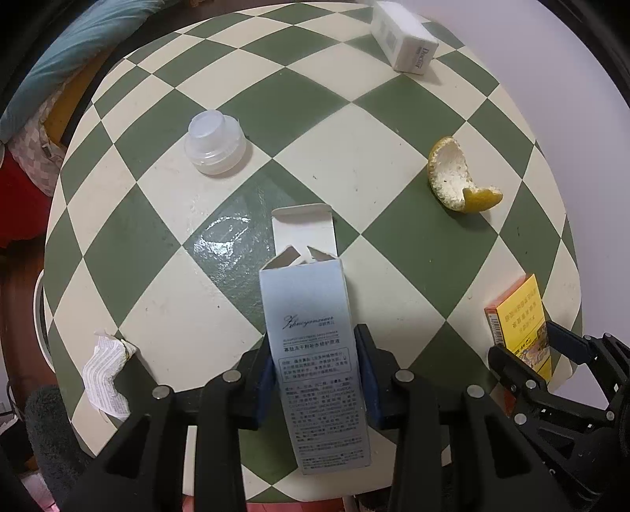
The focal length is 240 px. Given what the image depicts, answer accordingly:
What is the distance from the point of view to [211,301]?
13.6 centimetres

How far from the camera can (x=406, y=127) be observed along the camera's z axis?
0.531ft

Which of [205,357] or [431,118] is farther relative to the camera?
[431,118]

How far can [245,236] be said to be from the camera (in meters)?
0.143

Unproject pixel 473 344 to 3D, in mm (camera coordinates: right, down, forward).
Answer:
(113, 56, 143)

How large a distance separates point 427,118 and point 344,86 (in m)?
0.076

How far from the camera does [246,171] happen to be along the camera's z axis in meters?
0.150

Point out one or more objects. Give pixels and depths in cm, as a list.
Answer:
- grey carton (310, 354): 9.5 cm

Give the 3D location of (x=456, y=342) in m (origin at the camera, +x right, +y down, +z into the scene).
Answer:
(0.096, 0.052, 0.142)

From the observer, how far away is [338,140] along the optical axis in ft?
0.512

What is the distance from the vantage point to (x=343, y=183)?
151mm

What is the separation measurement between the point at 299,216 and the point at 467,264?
0.396ft

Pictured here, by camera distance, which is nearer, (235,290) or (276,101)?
(235,290)

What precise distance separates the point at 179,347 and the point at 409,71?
0.314 metres

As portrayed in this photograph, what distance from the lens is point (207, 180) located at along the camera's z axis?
14.8 cm

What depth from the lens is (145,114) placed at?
156mm

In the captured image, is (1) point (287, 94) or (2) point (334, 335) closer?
(2) point (334, 335)

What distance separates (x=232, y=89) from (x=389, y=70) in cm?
15.2
